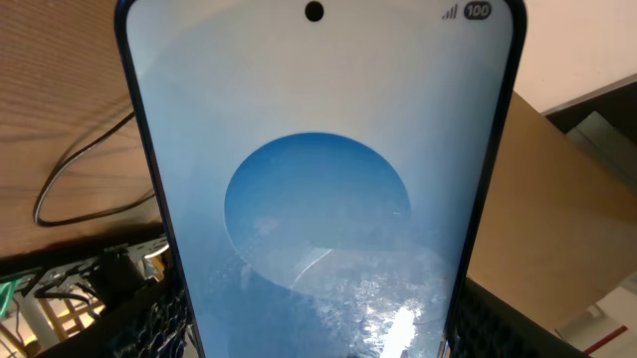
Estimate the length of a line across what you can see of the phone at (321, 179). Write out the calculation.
Physical span ≈ 7.6 cm
Opposite edges: (153, 179), (489, 179)
Span in pixels = 489 - 153 = 336 px
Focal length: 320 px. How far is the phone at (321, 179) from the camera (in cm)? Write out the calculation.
Depth = focal length × physical span / span in pixels = 320 × 7.6 / 336 = 7.2 cm
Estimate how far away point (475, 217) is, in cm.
7.4
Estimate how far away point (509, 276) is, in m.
0.830
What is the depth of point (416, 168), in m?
0.071
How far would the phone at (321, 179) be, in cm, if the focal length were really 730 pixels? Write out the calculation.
Depth = focal length × physical span / span in pixels = 730 × 7.6 / 336 = 16.5 cm
